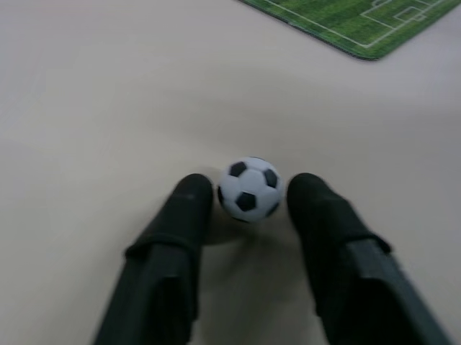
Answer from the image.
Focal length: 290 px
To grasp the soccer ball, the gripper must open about 2.2 cm.
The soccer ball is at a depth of 9.5 cm.
